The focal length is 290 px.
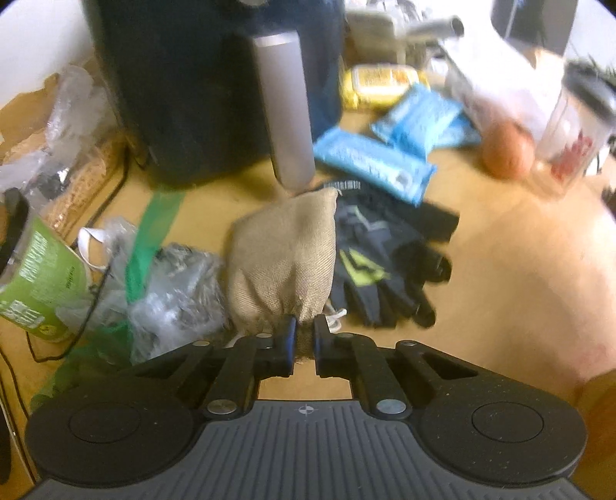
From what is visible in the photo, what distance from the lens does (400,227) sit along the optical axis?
23.5 cm

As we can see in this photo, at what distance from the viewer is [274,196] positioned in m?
0.271

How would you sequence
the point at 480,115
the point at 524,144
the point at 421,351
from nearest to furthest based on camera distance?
1. the point at 421,351
2. the point at 524,144
3. the point at 480,115

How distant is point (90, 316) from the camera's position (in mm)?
174

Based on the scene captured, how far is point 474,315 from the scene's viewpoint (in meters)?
0.206

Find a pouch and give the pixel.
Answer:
[283, 262]

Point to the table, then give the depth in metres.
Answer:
(520, 269), 0.227 metres

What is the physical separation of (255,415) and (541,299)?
28.8cm

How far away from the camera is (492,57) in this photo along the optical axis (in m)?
0.300

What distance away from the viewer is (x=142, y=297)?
178mm

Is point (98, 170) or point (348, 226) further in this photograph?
point (98, 170)

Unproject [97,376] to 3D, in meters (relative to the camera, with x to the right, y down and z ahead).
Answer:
(-0.142, 0.082, 0.144)

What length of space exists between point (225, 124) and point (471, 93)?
0.341 metres

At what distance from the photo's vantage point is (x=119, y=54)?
0.144m

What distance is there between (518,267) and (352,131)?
246 millimetres

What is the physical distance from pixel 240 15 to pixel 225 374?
22.0 centimetres

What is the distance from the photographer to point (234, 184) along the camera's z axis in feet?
0.922

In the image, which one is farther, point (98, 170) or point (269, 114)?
point (98, 170)

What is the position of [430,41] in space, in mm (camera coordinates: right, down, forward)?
(169, -292, 279)
